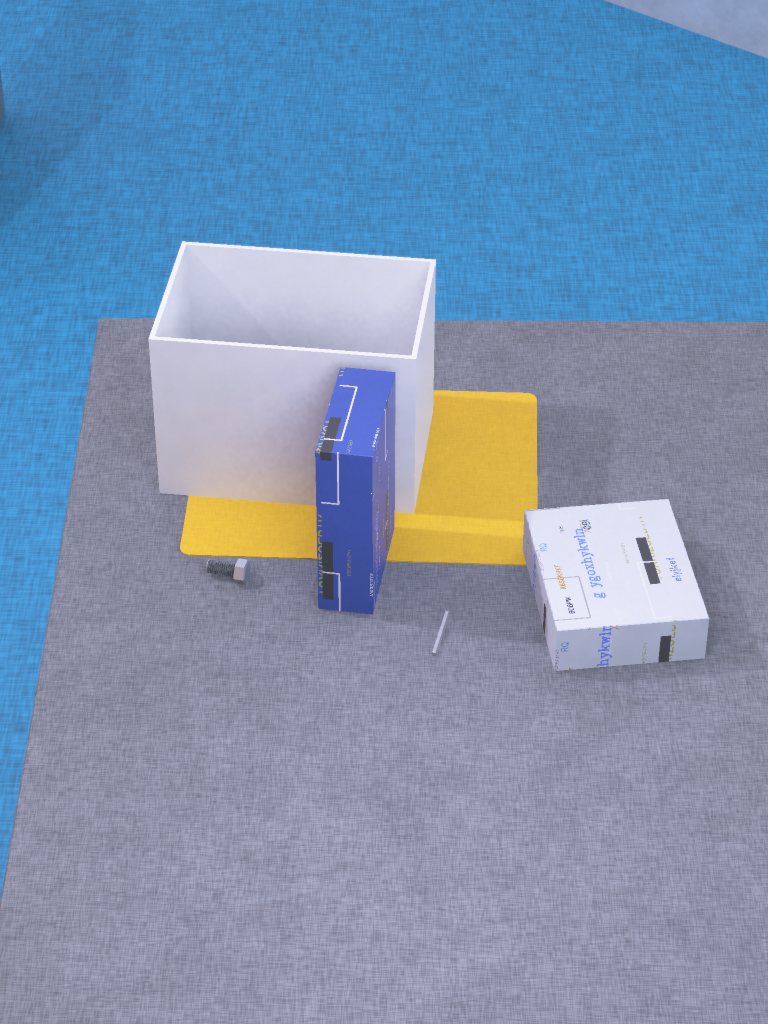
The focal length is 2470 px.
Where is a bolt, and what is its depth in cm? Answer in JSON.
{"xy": [230, 569], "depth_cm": 276.1}
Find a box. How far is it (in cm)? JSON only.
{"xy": [355, 489], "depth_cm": 261.7}
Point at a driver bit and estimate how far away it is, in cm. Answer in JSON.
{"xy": [440, 633], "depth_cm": 269.6}
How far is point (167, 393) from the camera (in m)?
2.797
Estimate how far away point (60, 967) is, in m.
2.339
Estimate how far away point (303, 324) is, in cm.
295.2
